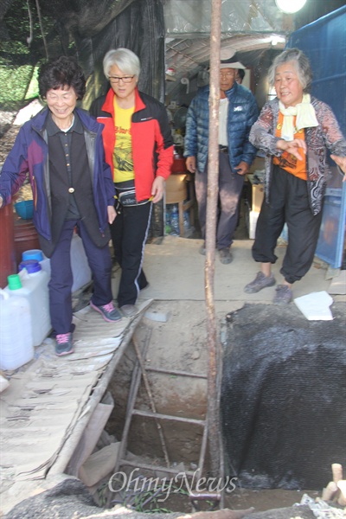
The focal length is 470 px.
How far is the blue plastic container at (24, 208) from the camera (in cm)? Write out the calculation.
Endpoints: (24, 200), (24, 220)
Actual size ≈ 14.9 cm
Apparent size = 220 − 200 = 20 px
Distance = focal length × actual size / apparent size = 470 × 14.9 / 20 = 350.1 cm
